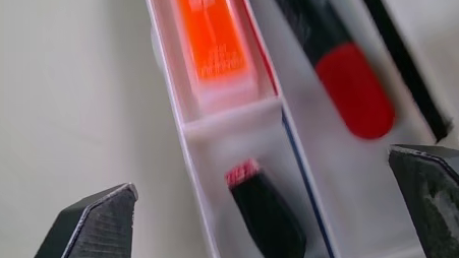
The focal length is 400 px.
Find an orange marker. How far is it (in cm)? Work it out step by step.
Location: (215, 48)
Opposite edges: (176, 18), (232, 5)
Size in pixels = sqrt((232 - 176)^2 + (18 - 5)^2) = 57 px
Real size: about 2.2 cm
Depth = focal length * real size / size in pixels = 400 * 2.2 / 57 = 15.4 cm
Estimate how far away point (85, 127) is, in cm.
16.7
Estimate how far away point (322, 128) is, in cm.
15.3
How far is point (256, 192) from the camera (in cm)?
13.4
